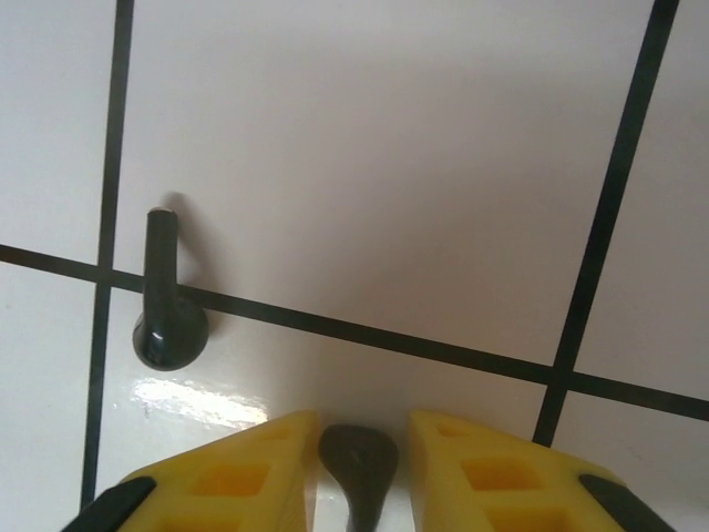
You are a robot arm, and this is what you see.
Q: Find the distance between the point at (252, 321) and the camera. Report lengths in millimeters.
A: 94 millimeters.
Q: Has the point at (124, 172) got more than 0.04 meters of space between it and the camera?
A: Yes.
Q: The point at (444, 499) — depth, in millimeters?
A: 60 millimeters.
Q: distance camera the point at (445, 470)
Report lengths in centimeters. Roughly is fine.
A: 6 centimeters.
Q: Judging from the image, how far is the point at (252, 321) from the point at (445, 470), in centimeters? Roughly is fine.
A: 5 centimeters.
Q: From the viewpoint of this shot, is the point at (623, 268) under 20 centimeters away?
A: Yes.
